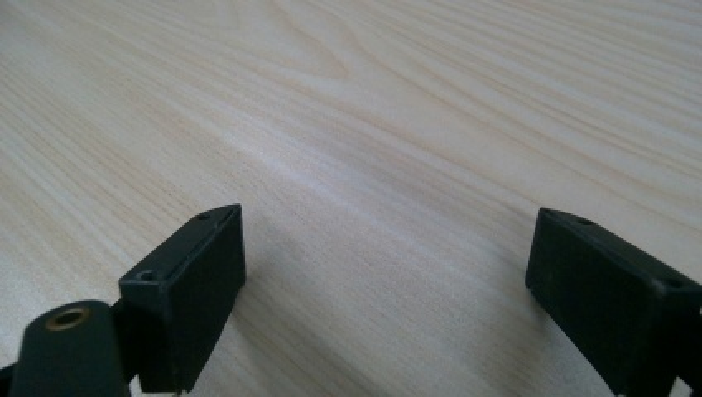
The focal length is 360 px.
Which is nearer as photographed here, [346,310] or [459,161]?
[346,310]

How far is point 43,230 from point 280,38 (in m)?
0.111

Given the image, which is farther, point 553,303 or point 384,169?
point 384,169

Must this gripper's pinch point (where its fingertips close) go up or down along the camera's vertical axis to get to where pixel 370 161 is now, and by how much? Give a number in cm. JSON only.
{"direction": "up", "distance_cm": 1.9}

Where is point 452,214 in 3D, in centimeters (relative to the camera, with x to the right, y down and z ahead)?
(3.2, 0.5, 11.3)

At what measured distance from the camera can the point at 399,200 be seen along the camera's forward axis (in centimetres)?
11.5

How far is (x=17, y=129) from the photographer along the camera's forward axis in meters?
0.131

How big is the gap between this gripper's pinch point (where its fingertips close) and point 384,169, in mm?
18

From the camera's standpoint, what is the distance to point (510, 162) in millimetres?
122

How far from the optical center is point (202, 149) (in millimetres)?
126

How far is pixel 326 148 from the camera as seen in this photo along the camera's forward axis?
12.5cm

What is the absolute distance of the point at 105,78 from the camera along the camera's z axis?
143mm

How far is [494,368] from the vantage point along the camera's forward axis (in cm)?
9.2

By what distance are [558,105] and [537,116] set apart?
1.1cm

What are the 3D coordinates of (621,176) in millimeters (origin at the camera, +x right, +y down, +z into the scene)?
(90, -7, 119)

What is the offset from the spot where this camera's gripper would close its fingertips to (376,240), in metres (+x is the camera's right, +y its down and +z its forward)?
(-0.001, 0.006, -0.004)

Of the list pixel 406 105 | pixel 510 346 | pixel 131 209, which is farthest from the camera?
pixel 406 105

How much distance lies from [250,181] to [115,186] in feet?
0.148

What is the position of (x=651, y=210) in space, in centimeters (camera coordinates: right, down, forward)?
(9.5, 0.4, 11.2)

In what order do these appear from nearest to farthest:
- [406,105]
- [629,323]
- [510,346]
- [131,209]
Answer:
[629,323]
[510,346]
[131,209]
[406,105]

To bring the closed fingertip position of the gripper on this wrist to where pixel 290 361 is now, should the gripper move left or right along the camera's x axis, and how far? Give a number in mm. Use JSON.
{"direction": "left", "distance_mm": 24}

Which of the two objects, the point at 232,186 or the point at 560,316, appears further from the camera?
the point at 232,186

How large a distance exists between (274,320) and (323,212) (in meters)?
0.035

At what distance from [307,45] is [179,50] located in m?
0.054

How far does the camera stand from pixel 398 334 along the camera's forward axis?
9.6cm

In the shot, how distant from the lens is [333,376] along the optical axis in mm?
91

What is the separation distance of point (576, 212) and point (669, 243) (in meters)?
0.027
